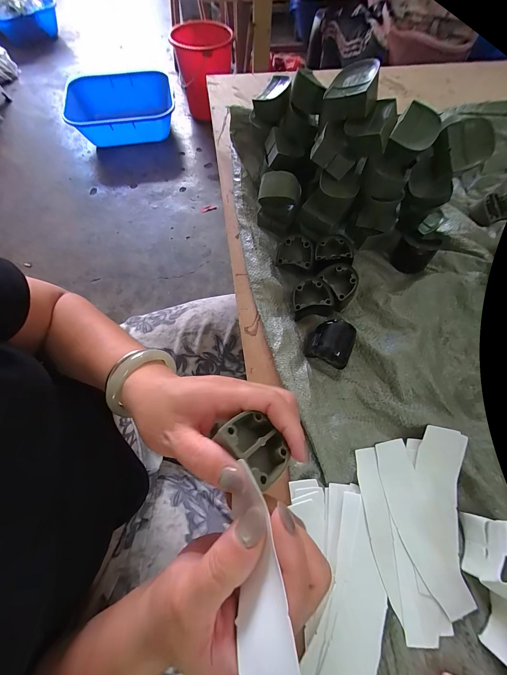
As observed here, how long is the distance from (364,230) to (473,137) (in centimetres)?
12.4

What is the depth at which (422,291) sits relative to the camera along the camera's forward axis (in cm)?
30.8

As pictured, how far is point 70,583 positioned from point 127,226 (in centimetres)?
141.8

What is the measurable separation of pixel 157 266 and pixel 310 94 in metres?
1.036

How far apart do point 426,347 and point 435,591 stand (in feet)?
0.703

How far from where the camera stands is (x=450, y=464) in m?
0.237

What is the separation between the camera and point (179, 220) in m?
1.326

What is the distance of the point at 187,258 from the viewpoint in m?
1.220

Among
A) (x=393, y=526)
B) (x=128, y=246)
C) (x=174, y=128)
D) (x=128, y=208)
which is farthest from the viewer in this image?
(x=174, y=128)

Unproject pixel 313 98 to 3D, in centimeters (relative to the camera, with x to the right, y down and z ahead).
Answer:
(6.8, -27.3, 29.0)

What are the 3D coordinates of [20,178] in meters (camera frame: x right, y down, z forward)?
(-1.466, -1.003, 1.595)

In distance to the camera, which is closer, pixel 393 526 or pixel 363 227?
pixel 393 526

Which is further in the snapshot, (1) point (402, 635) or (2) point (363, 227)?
(2) point (363, 227)

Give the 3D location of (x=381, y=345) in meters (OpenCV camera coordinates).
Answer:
(0.142, 0.009, 0.283)

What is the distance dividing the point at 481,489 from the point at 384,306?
194mm

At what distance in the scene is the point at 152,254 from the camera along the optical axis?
1.207 m

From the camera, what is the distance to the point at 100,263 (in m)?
1.231

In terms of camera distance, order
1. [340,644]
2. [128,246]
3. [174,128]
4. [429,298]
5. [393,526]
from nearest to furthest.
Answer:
[340,644], [393,526], [429,298], [128,246], [174,128]

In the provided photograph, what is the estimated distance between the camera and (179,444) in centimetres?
16.2

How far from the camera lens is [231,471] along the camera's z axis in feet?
0.485

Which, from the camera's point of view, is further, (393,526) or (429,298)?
(429,298)

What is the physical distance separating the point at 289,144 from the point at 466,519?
459mm

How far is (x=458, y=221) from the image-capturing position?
0.348m
